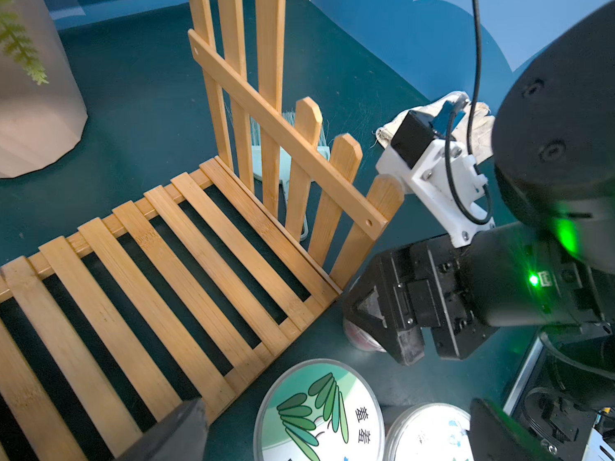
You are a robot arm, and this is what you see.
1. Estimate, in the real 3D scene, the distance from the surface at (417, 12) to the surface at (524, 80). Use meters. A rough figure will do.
0.49 meters
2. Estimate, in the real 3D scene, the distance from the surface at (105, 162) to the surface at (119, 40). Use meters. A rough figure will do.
0.21 meters
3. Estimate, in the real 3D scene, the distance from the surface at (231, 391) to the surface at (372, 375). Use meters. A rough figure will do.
0.13 meters
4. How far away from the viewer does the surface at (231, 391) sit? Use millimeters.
226 millimeters
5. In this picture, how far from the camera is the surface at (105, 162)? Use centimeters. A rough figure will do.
34 centimeters
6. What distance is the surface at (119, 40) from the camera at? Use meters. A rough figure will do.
0.44 meters
